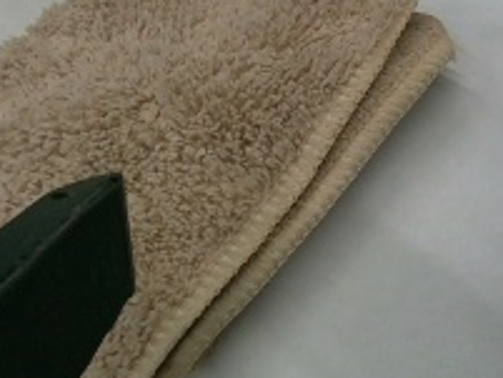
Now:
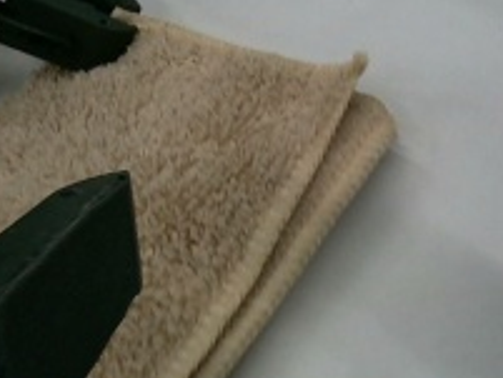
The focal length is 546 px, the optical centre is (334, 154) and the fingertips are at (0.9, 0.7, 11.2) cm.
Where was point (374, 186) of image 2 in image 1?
[431, 98]
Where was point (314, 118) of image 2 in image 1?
[373, 31]
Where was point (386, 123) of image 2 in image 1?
[445, 42]
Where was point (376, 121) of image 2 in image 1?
[435, 38]
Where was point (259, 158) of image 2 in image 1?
[317, 64]
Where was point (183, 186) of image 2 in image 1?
[240, 87]
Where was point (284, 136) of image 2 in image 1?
[342, 46]
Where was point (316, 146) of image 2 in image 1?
[376, 56]
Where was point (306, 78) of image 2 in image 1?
out of view
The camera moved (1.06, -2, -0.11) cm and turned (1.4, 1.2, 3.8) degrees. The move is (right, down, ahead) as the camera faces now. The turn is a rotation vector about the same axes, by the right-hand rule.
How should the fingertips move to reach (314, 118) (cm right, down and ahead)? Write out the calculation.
Same point in image 1: (373, 31)
Lens distortion: small
Without the rotation = (373, 31) rotated by (-1.4, -1.2, -3.8) degrees = (354, 43)
Disparity in y = 43 - 118 = -75 px
Pixels from centre = 43 - 154 = -111 px
Depth = (focal length · move down - pixels from centre · move ahead) / disparity = (546 · (-2) - (-111) · (-0.11)) / (-75) = (-1092 - 12.21) / (-75) = -1104.21 / (-75) = 14.7 cm
Right of the camera = (x - centre x) · depth / focal length = (314 - 334) · 14.7 / 546 = -0.5 cm
Down from the camera = (y - centre y) · depth / focal length = (118 - 154) · 14.7 / 546 = -1.0 cm
From the fingertips = (right, down, depth) - fingertips = (-0.5, -1.0, 14.7) - (0.9, 0.7, 11.2) = (-1.4, -1.7, 3.5) cm
Between the fingers? no
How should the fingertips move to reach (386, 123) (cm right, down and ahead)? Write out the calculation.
Same point in image 1: (445, 42)
Lens distortion: small
Without the rotation = (445, 42) rotated by (-1.4, -1.2, -3.8) degrees = (425, 50)
Disparity in y = 50 - 123 = -73 px
Pixels from centre = 50 - 154 = -104 px
Depth = (focal length · move down - pixels from centre · move ahead) / disparity = (546 · (-2) - (-104) · (-0.11)) / (-73) = (-1092 - 11.44) / (-73) = -1103.44 / (-73) = 15.1 cm
Right of the camera = (x - centre x) · depth / focal length = (386 - 334) · 15.1 / 546 = 1.4 cm
Down from the camera = (y - centre y) · depth / focal length = (123 - 154) · 15.1 / 546 = -0.9 cm
From the fingertips = (right, down, depth) - fingertips = (1.4, -0.9, 15.1) - (0.9, 0.7, 11.2) = (0.5, -1.6, 3.9) cm
Between the fingers? no
